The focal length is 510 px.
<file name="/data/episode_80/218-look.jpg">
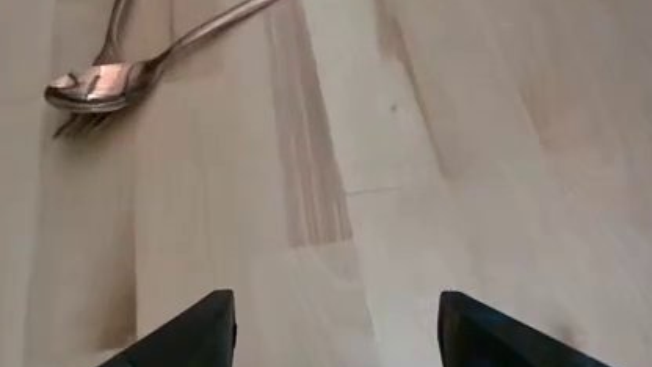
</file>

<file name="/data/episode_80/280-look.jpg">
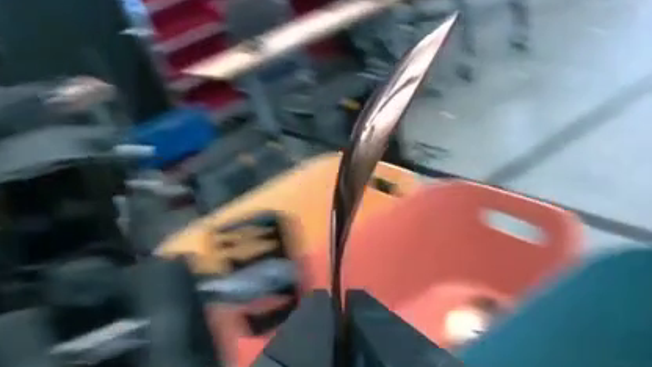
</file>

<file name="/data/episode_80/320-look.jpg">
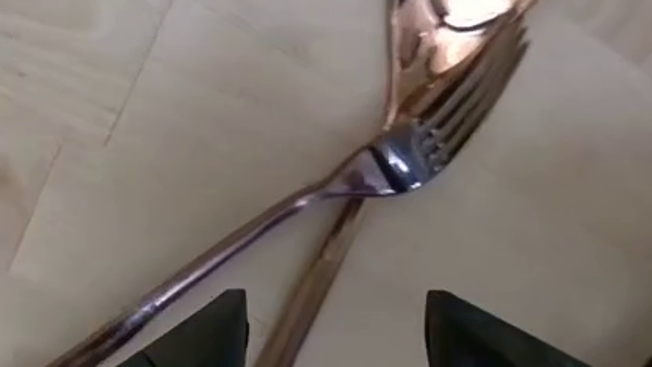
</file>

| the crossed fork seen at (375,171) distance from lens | 15 centimeters |
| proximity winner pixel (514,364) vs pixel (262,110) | pixel (514,364) |
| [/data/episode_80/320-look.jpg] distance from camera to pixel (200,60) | 14 centimeters |
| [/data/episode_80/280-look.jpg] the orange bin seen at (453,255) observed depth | 53 centimeters |
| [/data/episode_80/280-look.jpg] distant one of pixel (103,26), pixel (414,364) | pixel (103,26) |
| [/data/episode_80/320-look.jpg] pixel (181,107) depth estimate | 14 centimeters |
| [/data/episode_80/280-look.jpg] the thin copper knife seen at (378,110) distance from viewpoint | 10 centimeters |
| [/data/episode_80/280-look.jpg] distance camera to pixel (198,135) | 297 centimeters |
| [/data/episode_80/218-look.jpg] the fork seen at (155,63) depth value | 26 centimeters |
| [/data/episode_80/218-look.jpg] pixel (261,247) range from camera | 21 centimeters |
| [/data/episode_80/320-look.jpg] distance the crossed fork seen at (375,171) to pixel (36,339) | 11 centimeters |
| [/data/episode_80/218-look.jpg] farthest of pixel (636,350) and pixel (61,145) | pixel (61,145) |
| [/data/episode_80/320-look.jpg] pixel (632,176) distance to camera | 16 centimeters |
